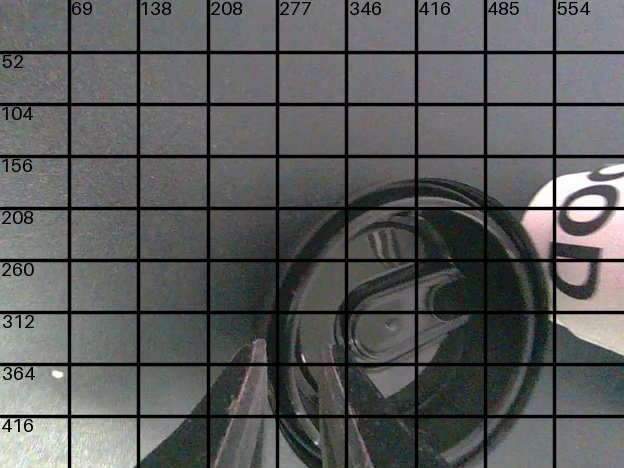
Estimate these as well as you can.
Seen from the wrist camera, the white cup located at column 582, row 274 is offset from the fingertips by 9.1 centimeters right.
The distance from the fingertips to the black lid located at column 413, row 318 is 5.6 centimeters.
